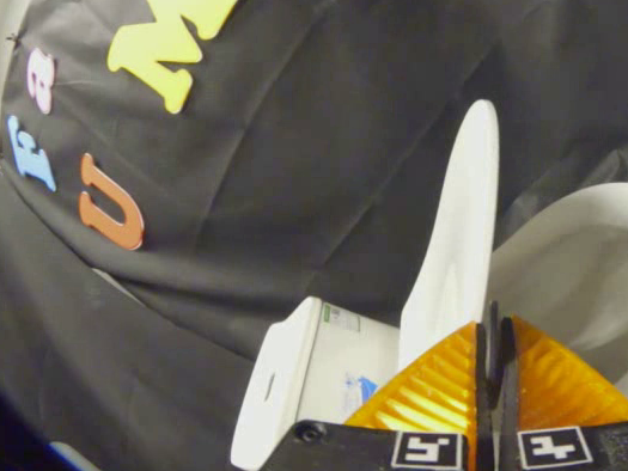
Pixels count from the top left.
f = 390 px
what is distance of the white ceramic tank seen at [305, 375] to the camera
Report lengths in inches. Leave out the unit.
20.8
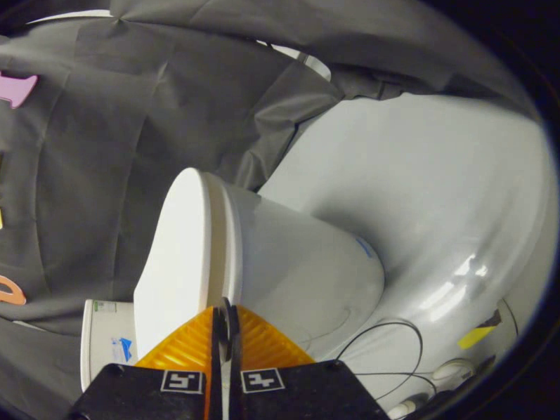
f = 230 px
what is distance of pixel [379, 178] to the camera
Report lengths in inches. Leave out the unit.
19.7
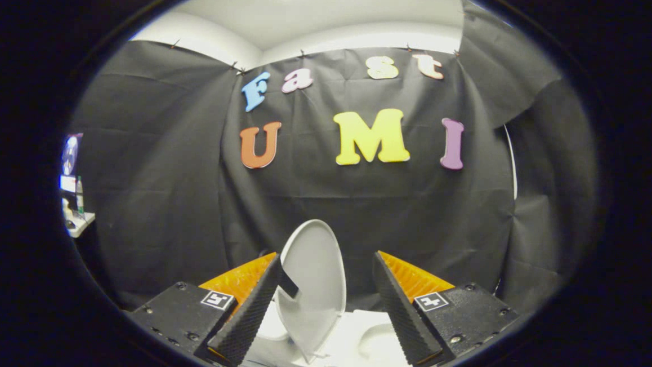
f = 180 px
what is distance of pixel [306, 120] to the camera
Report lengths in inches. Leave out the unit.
41.4
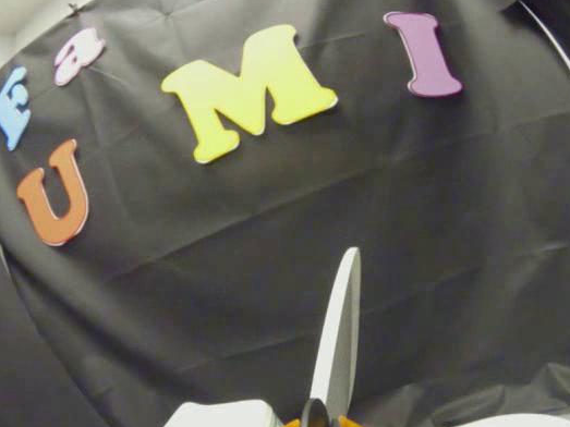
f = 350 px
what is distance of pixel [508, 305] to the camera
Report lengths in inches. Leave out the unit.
33.5
